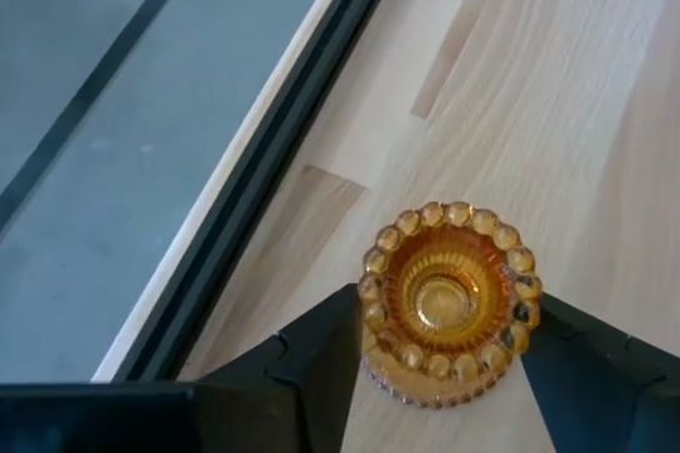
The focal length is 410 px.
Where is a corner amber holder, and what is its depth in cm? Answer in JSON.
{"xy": [451, 283], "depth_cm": 9.4}
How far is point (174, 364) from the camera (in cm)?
20.9
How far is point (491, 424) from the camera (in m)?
0.161
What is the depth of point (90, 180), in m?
1.191
